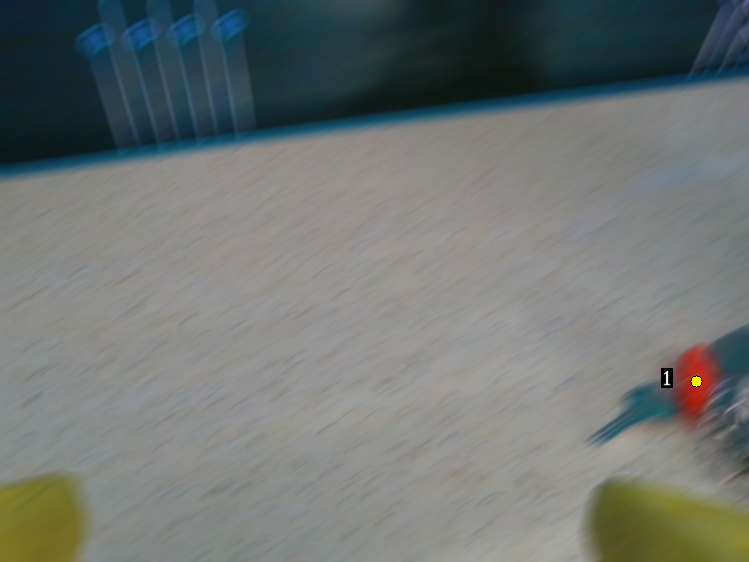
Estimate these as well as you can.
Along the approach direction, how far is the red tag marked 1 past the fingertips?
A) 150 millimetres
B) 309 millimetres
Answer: A)
